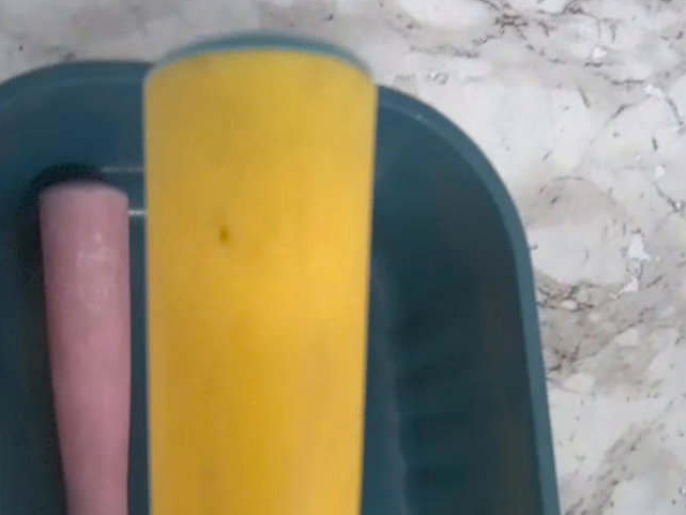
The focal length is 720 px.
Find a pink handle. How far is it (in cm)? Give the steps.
Pixel: (84, 212)
Edges: (52, 373), (130, 371)
Size in pixels = √((130 - 52)² + (373 - 371)²) = 78 px
Real size ≈ 2.2 cm
Depth = focal length × real size / size in pixels = 720 × 2.2 / 78 = 20.3 cm
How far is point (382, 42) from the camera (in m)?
0.276
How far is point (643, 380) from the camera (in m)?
0.291
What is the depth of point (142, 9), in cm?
25.1
